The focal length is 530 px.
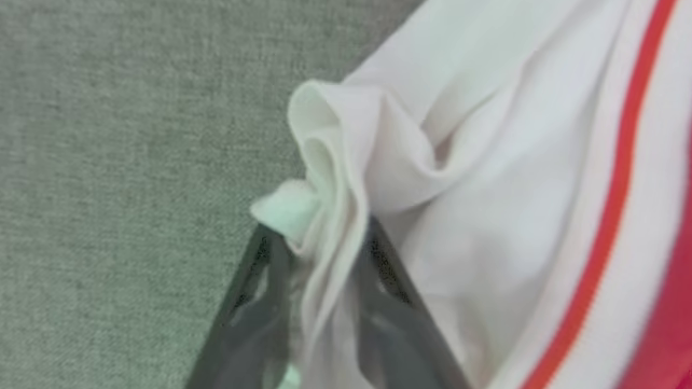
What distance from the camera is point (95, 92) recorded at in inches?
4.43

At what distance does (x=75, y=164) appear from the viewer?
116mm

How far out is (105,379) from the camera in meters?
0.13

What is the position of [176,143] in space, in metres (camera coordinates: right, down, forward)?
(-0.038, -0.011, 0.115)

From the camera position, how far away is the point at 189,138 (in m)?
0.12

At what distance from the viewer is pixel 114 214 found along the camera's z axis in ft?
0.39

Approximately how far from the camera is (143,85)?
4.44 inches

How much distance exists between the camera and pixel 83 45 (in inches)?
4.32

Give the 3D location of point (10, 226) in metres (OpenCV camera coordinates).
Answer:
(-0.078, 0.008, 0.119)

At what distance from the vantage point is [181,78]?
4.43 inches

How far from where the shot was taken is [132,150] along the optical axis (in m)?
0.12
